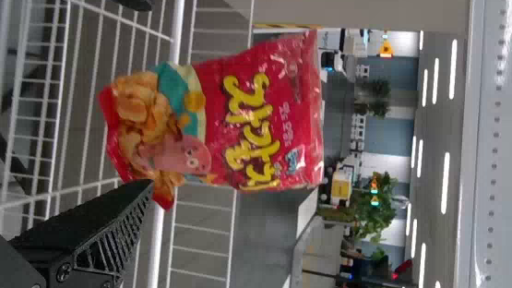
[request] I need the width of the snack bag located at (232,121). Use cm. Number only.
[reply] 12.3
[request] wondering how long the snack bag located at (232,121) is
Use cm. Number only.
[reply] 21.7
